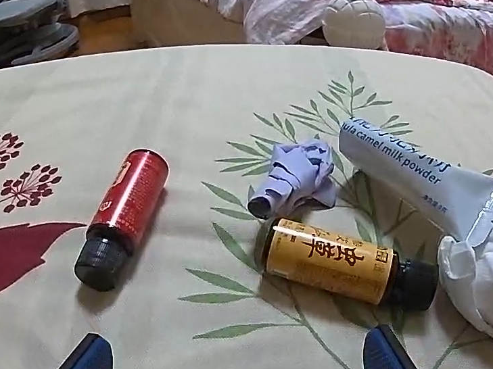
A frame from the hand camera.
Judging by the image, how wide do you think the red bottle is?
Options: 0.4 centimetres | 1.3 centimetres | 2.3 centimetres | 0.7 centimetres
2.3 centimetres
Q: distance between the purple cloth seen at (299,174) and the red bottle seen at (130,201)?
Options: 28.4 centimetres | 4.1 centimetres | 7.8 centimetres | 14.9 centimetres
7.8 centimetres
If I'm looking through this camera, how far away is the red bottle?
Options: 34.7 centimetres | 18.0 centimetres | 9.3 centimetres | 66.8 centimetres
18.0 centimetres
